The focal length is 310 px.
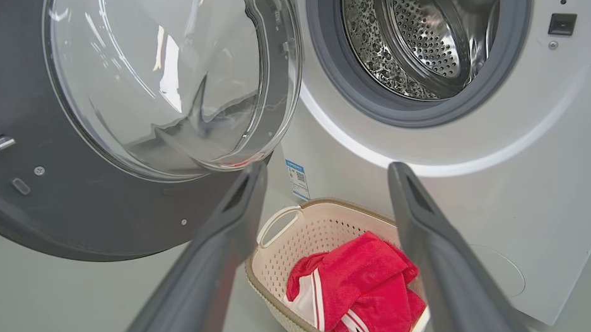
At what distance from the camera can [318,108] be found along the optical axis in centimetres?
59.1

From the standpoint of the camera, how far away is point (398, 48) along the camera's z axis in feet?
1.52

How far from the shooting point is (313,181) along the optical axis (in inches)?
28.28

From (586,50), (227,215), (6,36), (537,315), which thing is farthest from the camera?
(537,315)

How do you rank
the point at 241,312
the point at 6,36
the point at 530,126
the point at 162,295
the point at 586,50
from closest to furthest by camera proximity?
1. the point at 162,295
2. the point at 6,36
3. the point at 586,50
4. the point at 530,126
5. the point at 241,312

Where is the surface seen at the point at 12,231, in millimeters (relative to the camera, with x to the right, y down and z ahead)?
(-229, 53, 253)

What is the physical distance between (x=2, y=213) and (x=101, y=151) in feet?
0.29

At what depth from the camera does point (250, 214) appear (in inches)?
3.87

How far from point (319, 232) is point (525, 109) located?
40.8 cm

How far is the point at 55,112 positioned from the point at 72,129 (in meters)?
0.02

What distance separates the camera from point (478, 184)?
0.42 metres

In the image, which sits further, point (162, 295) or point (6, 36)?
point (6, 36)

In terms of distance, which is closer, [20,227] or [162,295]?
[162,295]

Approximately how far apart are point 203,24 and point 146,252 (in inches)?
10.30

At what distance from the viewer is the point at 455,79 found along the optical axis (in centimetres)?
41.1

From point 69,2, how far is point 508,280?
64.1 cm

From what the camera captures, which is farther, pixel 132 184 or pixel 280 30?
pixel 280 30

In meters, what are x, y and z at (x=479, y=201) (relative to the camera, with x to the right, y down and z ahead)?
(0.266, 0.051, 0.431)

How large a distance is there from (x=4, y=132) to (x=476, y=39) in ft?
1.57

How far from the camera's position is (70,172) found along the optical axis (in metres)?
0.28

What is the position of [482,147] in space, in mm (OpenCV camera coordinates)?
(256, -26, 406)

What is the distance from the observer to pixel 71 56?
0.27 metres

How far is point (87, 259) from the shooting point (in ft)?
1.04
